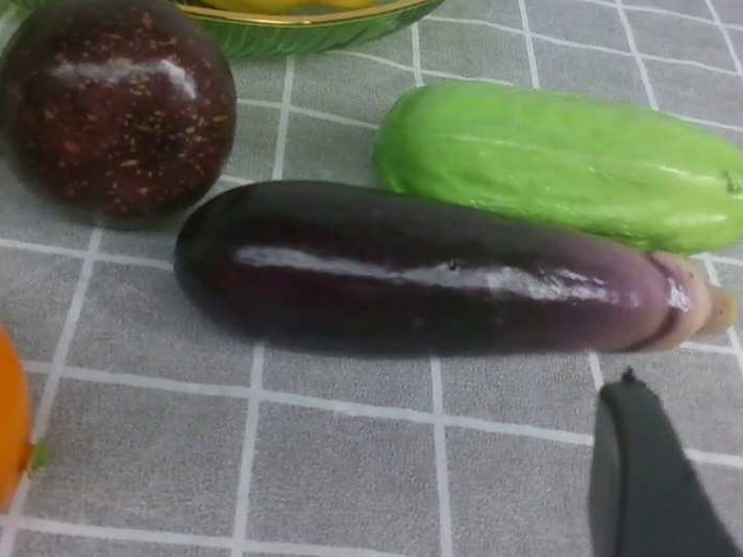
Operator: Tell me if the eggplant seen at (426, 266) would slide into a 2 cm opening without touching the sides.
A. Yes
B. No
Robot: B
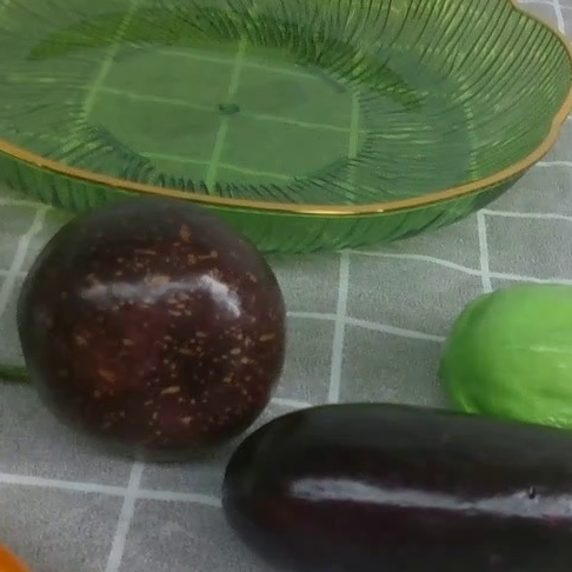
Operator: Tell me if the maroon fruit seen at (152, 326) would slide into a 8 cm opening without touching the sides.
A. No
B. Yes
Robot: B
